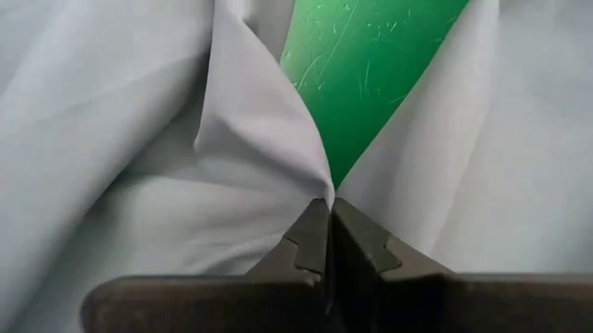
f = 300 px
- Camera-to-spot at (304,18) range?
- About 18.3cm
- Find the depth of the spot at (217,288).
- About 3.4cm
- Give me the direct distance from the spot at (362,61) to the spot at (347,84).
- About 1.9cm
- Does the gap between the lens and the spot at (362,61) exceed 50cm? Reply YES or NO.
- NO
- In the actual world, the spot at (271,265) is how far from the spot at (304,18)?
- About 16.5cm
